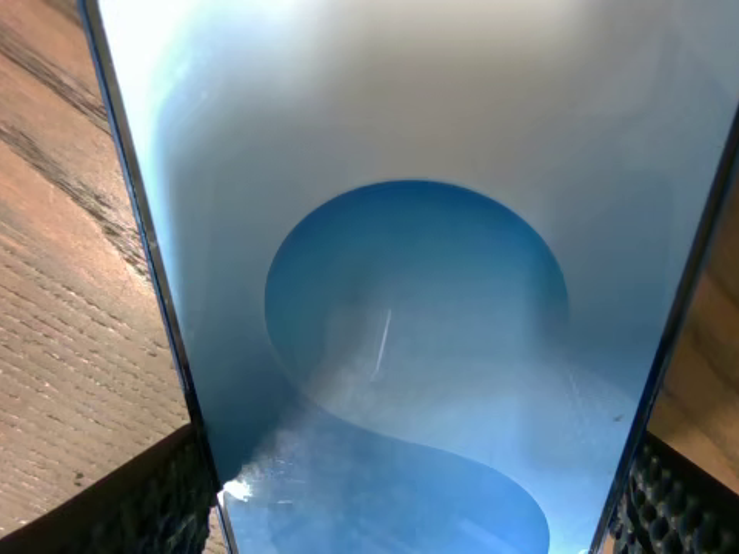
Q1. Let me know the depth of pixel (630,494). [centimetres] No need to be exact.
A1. 8 centimetres.

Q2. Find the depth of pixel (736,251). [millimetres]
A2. 70 millimetres.

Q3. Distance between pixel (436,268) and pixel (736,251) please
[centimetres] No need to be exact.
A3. 5 centimetres.

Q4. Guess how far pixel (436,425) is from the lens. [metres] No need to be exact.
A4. 0.08 metres.

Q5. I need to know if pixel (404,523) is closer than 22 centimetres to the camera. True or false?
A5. True.

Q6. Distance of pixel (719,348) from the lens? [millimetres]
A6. 79 millimetres.

